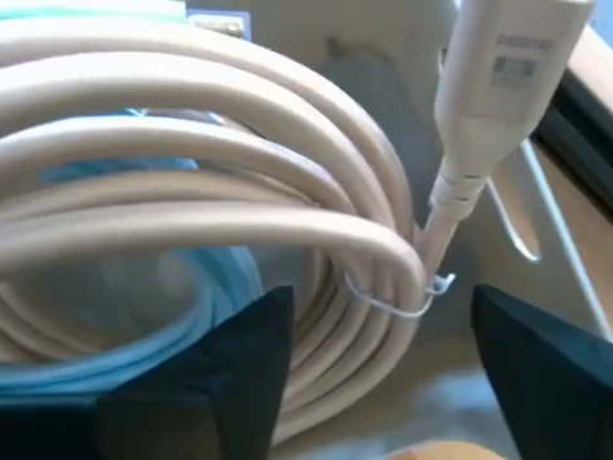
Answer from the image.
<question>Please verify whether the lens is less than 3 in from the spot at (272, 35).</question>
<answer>No</answer>
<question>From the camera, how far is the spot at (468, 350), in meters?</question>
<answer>0.148 m</answer>
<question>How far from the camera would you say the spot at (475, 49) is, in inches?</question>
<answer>2.8 in</answer>
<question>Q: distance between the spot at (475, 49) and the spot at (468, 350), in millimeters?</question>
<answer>113 mm</answer>
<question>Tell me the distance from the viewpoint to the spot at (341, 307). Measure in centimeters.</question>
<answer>11.7 cm</answer>
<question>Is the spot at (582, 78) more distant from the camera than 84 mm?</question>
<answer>Yes</answer>
